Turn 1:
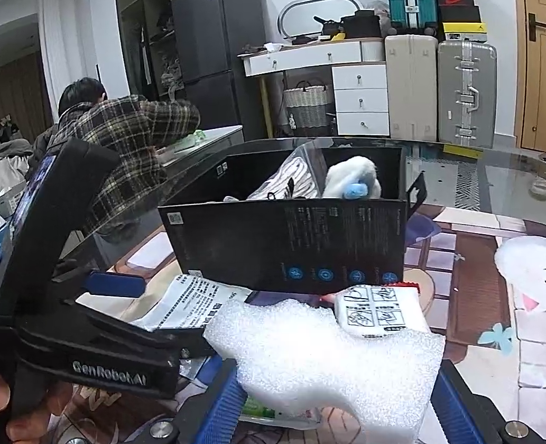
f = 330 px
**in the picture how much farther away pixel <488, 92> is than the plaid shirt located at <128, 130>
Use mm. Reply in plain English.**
by 582 mm

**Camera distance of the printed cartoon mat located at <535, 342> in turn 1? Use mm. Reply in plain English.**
I'd estimate 139 mm.

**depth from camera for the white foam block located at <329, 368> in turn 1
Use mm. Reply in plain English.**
95 mm from the camera.

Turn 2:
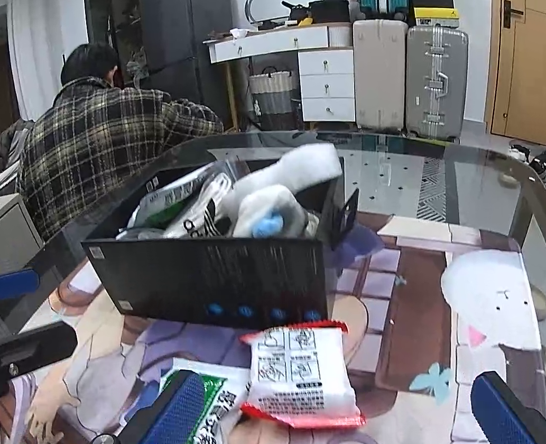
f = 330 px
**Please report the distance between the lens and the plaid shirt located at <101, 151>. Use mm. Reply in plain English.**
Around 777 mm.

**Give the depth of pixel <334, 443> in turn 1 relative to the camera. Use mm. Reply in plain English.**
Depth: 125 mm.

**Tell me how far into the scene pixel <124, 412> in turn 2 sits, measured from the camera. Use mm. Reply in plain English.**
It's 165 mm away.

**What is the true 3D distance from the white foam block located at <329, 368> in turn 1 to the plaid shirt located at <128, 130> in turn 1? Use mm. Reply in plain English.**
Looks like 917 mm.

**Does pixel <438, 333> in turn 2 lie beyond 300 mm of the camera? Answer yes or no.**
no

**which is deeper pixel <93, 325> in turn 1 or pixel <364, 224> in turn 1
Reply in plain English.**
pixel <364, 224> in turn 1

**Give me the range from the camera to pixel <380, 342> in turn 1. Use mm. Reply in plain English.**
The camera is 96 mm from pixel <380, 342> in turn 1.

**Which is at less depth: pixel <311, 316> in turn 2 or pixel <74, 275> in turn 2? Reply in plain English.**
Pixel <311, 316> in turn 2 is closer to the camera.

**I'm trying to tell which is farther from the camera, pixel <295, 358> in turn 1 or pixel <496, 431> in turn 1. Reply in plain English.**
Farther: pixel <295, 358> in turn 1

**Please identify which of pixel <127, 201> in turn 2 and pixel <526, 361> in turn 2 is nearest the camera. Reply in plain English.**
It's pixel <526, 361> in turn 2.

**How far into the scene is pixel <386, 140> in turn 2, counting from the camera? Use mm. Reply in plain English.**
Looks like 539 mm.

